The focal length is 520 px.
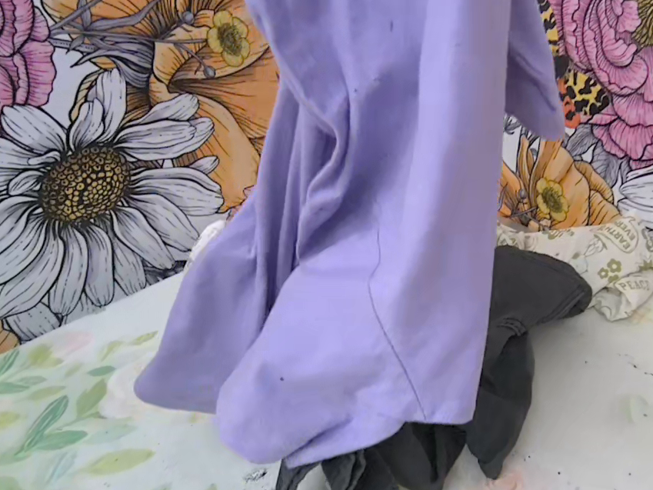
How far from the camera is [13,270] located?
0.756 metres

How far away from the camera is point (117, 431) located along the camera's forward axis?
57.2 cm

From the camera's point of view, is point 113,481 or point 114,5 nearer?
point 113,481

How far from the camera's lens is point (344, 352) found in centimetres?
30.3

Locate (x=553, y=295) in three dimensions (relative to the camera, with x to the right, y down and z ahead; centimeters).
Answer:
(22.7, 4.8, 47.6)

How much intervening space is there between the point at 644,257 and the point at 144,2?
0.670 meters

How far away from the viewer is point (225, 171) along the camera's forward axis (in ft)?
2.783

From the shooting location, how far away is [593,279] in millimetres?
537

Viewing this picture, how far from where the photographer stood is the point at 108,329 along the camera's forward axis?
72.2 centimetres

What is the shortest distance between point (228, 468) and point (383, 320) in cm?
28.4

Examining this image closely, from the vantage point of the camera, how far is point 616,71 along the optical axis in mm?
543

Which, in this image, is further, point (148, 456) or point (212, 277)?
point (148, 456)

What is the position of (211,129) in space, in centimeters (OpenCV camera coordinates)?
(-14.6, -15.0, 82.0)

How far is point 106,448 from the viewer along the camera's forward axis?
0.557m

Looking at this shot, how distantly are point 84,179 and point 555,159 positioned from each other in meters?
0.605

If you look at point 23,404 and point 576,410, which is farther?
point 23,404

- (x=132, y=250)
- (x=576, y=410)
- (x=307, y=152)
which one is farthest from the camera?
(x=132, y=250)

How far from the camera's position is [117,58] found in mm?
735

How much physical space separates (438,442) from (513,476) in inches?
3.03

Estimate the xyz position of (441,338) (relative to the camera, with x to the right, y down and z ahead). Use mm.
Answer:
(65, 49, 278)

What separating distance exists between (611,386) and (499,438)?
0.475 feet

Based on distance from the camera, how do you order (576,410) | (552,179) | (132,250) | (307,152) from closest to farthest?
(307,152), (576,410), (552,179), (132,250)

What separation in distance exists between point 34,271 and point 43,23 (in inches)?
10.77
